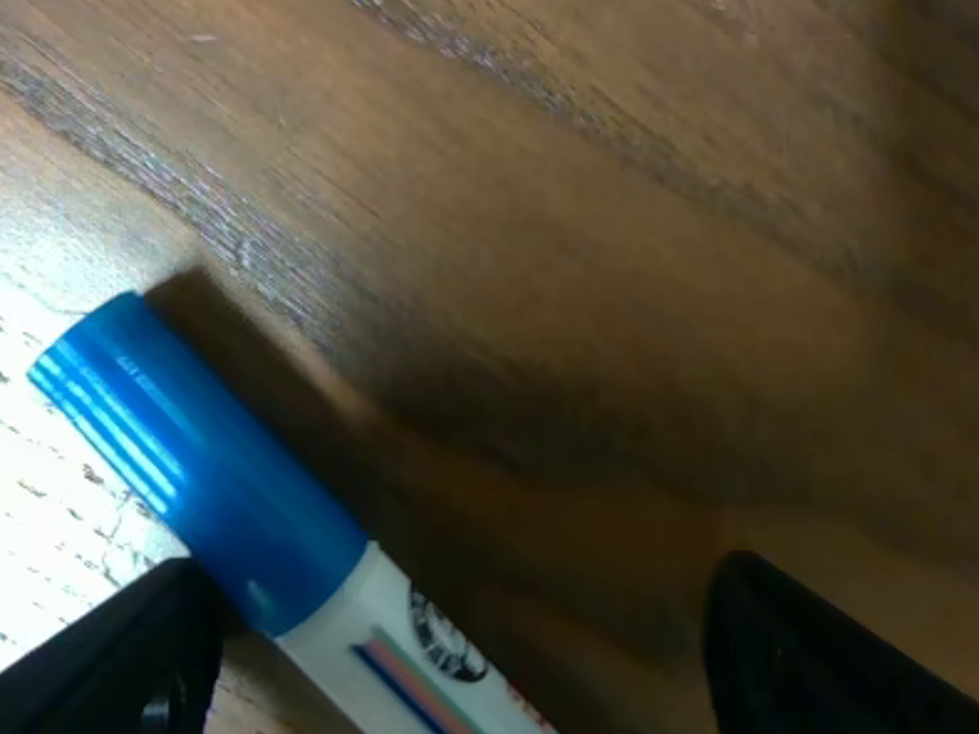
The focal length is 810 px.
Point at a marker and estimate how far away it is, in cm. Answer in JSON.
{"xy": [320, 591], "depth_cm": 8.5}
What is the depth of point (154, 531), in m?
0.097
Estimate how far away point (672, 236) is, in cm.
9.2
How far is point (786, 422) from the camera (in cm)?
9.6
